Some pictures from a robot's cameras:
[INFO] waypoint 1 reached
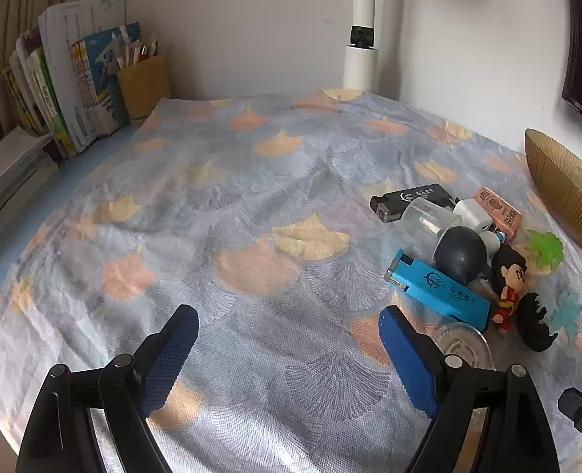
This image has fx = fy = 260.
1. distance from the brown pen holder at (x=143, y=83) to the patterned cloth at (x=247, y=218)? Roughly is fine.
14 inches
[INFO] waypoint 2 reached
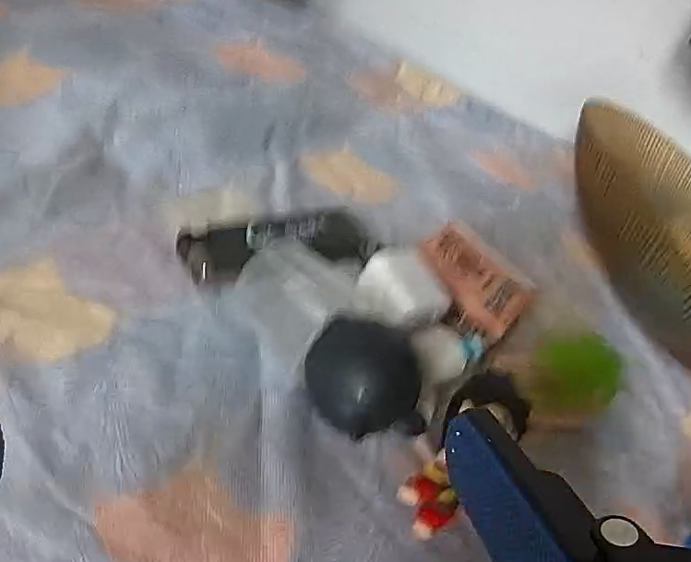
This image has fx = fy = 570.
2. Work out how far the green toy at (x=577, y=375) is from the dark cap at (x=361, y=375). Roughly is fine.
4 inches
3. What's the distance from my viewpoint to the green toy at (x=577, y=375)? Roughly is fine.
9 inches
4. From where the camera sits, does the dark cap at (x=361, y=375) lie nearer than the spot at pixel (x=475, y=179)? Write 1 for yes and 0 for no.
1
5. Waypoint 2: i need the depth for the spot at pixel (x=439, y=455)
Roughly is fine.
8 inches
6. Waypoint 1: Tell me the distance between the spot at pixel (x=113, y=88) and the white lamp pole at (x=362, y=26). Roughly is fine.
17 inches
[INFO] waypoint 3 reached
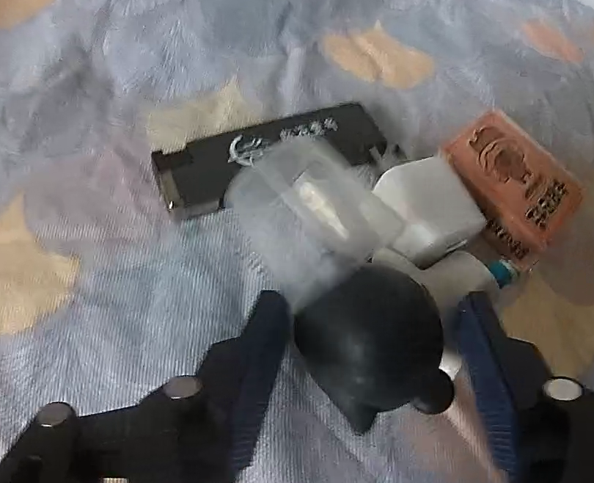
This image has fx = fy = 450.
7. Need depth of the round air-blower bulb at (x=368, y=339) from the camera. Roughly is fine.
4 inches
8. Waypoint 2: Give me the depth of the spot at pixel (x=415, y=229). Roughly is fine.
11 inches
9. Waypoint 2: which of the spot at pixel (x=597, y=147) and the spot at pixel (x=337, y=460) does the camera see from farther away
the spot at pixel (x=597, y=147)
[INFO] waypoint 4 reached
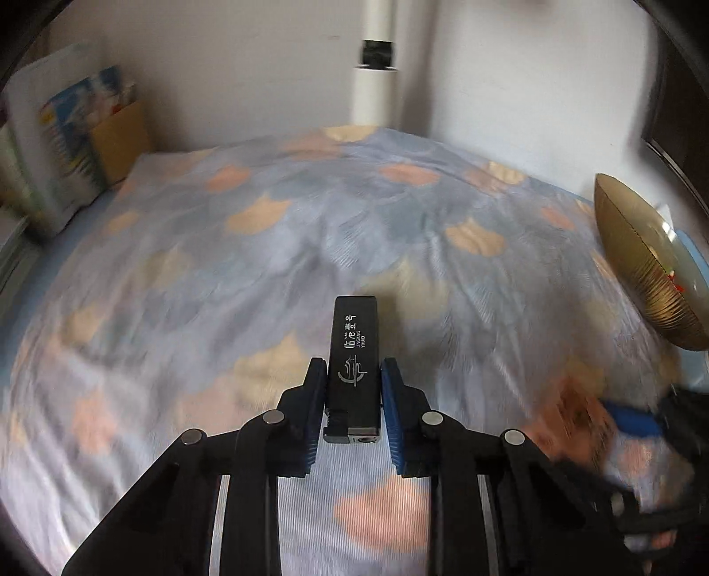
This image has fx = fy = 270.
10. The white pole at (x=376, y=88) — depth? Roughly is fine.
8 inches
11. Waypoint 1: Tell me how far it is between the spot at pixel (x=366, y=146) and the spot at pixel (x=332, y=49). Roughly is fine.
8 inches
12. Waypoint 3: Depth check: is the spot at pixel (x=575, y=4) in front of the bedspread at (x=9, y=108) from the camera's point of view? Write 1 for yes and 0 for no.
0
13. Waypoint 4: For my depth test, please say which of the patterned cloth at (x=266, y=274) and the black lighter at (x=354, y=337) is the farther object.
the patterned cloth
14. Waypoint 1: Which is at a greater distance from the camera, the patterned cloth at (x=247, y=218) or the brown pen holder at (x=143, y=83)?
the brown pen holder
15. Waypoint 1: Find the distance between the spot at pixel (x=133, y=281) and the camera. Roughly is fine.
6 inches
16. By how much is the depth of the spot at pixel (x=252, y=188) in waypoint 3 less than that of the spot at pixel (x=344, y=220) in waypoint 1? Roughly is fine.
3 inches
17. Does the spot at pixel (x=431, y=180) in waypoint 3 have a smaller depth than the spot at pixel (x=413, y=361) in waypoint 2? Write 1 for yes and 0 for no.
1
